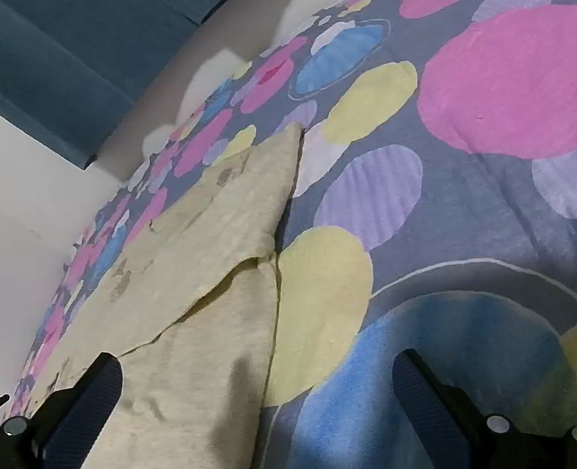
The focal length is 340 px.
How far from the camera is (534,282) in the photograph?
93mm

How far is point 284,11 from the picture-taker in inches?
26.93

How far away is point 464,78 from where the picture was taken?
0.184 m

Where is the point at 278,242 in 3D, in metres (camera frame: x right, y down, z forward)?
(-0.007, 0.005, 0.227)

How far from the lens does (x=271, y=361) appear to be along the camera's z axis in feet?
0.516

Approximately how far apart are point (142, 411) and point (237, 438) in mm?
107

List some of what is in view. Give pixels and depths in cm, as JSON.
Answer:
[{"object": "spotted blanket", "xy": [534, 211], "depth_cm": 10.6}]

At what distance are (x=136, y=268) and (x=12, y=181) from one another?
41.29 inches

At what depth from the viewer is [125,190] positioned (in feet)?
3.057

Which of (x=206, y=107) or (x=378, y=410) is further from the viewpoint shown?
(x=206, y=107)

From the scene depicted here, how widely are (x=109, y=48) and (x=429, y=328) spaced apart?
2.797 feet

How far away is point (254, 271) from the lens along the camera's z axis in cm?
21.2

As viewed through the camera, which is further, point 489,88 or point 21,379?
point 21,379

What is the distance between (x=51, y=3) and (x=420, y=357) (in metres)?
0.959

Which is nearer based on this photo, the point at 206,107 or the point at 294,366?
the point at 294,366

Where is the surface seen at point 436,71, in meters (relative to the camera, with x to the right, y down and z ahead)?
(0.110, -0.120, 0.213)

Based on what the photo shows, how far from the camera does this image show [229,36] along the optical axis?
28.66 inches

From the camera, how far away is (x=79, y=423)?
69 millimetres
